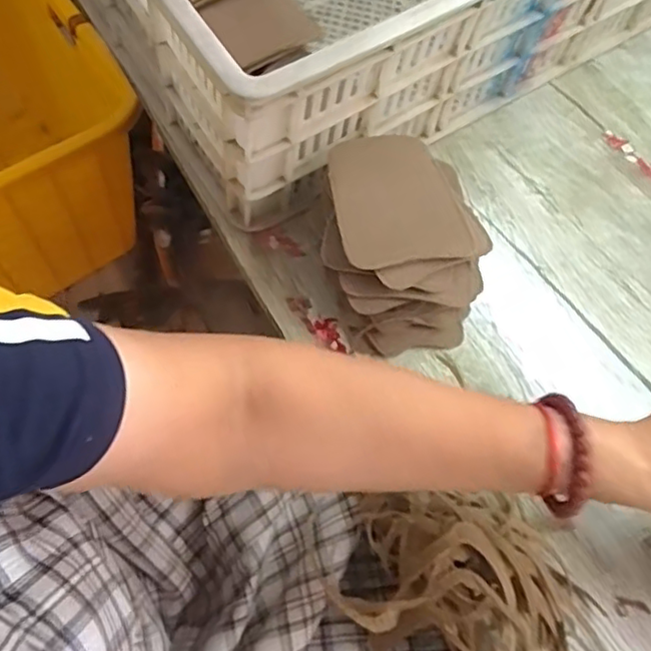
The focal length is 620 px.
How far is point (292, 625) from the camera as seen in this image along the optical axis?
446 millimetres

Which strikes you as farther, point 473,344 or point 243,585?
point 473,344

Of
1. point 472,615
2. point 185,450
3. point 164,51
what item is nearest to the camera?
point 185,450

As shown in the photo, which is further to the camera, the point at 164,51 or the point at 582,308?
the point at 582,308

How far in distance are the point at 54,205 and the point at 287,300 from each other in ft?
1.791

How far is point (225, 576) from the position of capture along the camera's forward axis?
48.6cm

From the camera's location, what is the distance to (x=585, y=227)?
0.569m

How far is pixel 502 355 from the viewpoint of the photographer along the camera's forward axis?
0.519 meters

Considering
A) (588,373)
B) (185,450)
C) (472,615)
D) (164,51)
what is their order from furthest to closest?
(588,373) > (164,51) > (472,615) > (185,450)

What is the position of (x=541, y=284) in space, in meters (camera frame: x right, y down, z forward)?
(0.174, -0.039, 0.547)

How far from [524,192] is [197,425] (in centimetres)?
40.0

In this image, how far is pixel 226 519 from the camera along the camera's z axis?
0.469 m

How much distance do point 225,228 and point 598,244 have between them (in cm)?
31.7

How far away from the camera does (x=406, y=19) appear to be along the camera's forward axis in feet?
1.290

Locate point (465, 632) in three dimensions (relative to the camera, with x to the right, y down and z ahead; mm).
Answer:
(79, 177, 427)

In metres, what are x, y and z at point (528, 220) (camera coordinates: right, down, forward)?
(0.172, -0.096, 0.563)

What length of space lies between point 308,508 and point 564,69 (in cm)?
49.5

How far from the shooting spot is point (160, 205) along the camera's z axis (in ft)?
3.111

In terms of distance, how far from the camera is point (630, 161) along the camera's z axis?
0.613 metres

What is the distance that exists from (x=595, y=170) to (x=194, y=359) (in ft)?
1.513

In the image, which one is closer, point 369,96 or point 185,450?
point 185,450

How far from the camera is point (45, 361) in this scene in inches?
8.82

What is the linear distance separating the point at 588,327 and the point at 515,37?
25.2 centimetres
